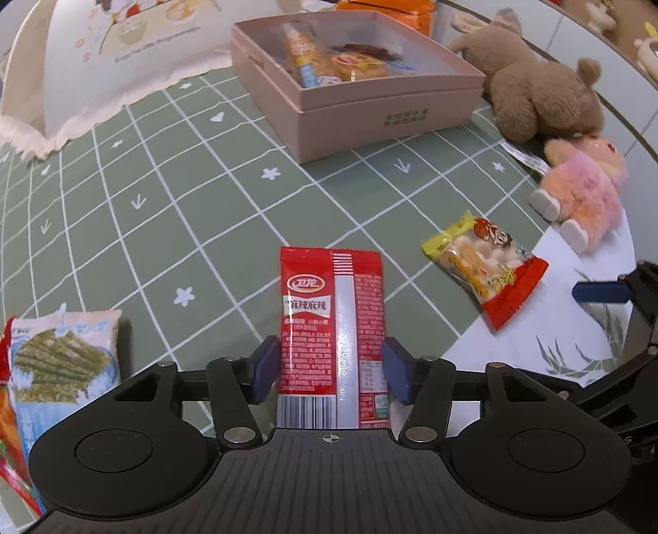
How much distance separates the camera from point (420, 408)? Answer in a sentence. Looking through the camera, point (420, 408) is about 0.071 meters away.
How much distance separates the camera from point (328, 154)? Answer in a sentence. Looking through the camera, point (328, 154) is about 0.237 meters away.
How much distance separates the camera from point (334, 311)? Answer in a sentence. Looking through the camera, point (334, 311) is about 0.153 meters away.
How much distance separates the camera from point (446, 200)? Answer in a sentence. Looking through the camera, point (446, 200) is about 0.230 meters away.
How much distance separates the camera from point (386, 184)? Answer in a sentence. Looking through the camera, point (386, 184) is about 0.231 meters away.
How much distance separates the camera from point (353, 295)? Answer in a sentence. Looking through the camera, point (353, 295) is about 0.157 meters away.
